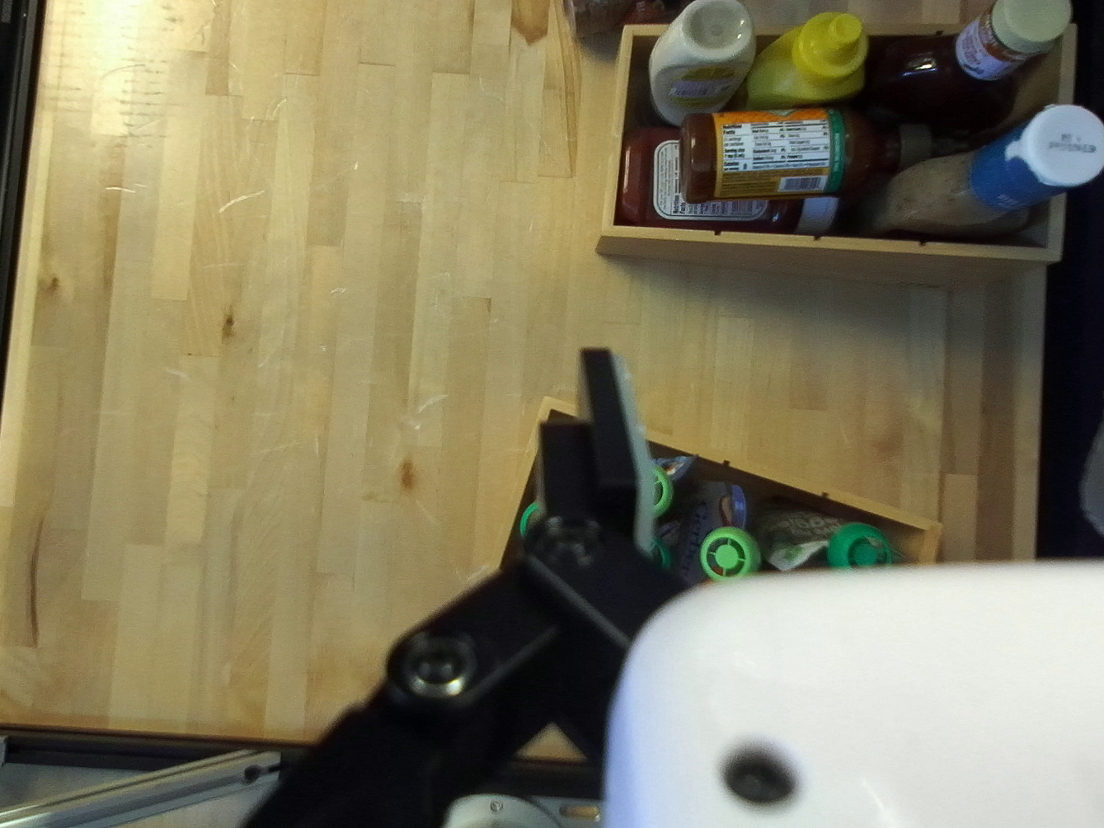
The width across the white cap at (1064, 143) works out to 4 centimeters.
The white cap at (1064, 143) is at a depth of 43 centimeters.
